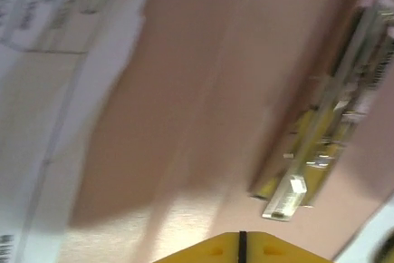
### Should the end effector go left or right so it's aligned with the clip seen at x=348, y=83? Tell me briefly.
right

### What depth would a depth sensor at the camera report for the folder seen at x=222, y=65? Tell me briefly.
That's 8.9 cm.

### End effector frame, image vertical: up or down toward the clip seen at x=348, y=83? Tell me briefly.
Move up in the image.

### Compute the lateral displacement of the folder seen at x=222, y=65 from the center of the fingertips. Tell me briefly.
0.6 cm left.

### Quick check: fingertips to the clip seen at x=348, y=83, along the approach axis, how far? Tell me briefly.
Roughly 3.4 cm ahead of the tips.

